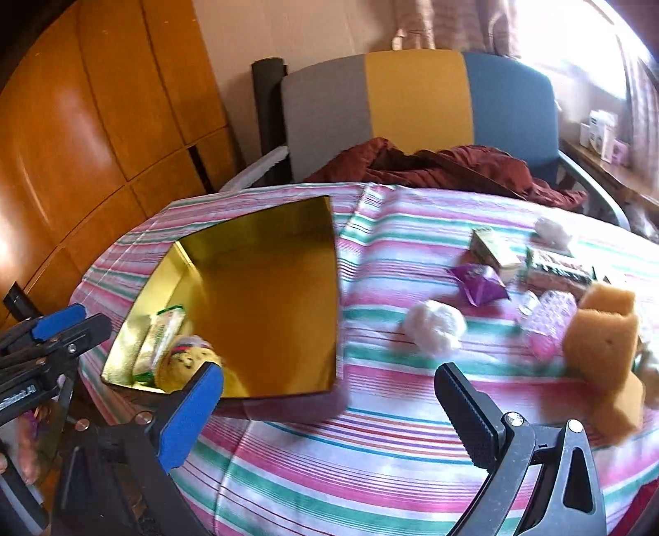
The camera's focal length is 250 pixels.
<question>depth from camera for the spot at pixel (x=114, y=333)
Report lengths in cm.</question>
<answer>Looks like 31.7 cm.</answer>
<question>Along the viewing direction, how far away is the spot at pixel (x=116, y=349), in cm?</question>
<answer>Looks like 21.5 cm.</answer>
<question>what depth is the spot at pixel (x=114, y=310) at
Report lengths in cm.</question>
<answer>Approximately 37.1 cm.</answer>
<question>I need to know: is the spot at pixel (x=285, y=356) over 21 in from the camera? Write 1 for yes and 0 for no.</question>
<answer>0</answer>
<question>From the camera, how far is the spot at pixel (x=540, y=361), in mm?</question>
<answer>Somewhere near 162 mm.</answer>
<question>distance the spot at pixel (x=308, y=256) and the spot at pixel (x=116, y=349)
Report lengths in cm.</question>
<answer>I get 28.4 cm.</answer>
